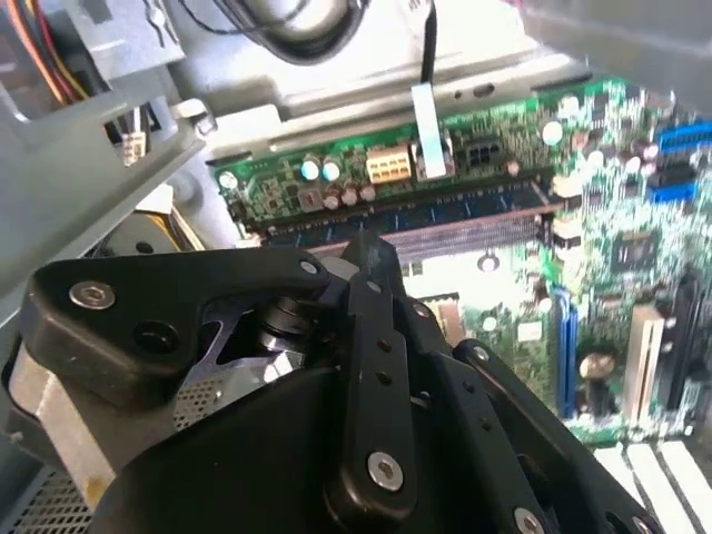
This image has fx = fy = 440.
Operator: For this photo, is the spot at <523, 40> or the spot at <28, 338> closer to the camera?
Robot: spot at <28, 338>
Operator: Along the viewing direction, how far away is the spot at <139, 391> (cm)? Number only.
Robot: 6.5
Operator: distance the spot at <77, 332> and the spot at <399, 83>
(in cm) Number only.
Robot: 17.3
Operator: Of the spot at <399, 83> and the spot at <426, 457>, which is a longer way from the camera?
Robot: spot at <399, 83>
